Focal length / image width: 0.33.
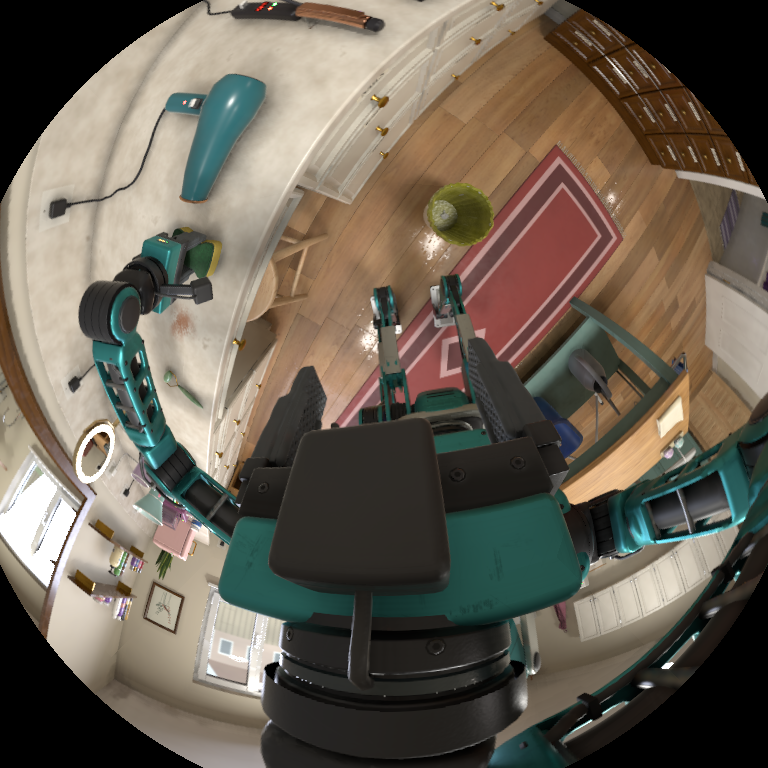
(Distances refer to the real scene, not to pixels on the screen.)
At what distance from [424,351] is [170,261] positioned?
119.4cm

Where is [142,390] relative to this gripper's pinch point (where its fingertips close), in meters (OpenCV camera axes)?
(-0.307, 0.017, 0.060)

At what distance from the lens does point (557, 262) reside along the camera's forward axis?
0.971 m

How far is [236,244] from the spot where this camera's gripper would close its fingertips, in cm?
35.6

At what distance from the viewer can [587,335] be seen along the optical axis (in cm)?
100.1

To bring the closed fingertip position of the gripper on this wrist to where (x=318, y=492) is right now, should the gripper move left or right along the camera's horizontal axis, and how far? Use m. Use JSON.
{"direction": "left", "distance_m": 0.018}

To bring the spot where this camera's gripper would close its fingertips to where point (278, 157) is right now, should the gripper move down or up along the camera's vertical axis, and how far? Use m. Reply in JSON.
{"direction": "up", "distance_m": 0.314}

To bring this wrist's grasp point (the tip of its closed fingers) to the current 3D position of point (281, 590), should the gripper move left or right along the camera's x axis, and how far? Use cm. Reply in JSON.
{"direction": "left", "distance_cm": 3.0}

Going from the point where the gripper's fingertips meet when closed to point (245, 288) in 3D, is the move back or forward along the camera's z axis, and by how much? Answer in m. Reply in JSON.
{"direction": "forward", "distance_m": 0.213}

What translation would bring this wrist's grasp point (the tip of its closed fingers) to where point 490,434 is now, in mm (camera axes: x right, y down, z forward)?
(46, 33, -45)

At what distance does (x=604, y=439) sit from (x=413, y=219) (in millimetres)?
1166

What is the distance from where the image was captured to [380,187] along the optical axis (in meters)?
0.843

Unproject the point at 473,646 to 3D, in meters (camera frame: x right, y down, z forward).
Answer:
(0.017, 0.051, 0.028)

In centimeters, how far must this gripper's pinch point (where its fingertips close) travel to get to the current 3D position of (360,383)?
128.9

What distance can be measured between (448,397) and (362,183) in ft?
2.727

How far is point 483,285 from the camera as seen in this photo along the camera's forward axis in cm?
108.3

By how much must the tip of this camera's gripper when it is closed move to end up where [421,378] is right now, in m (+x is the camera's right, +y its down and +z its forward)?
(0.202, -0.022, 1.247)

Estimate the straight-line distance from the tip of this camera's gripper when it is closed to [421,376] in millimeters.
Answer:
1256

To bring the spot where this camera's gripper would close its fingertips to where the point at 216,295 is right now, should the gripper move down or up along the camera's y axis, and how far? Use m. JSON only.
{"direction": "up", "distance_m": 0.147}

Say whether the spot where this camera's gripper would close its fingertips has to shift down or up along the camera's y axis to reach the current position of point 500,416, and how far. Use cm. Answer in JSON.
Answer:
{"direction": "down", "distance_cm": 2.1}
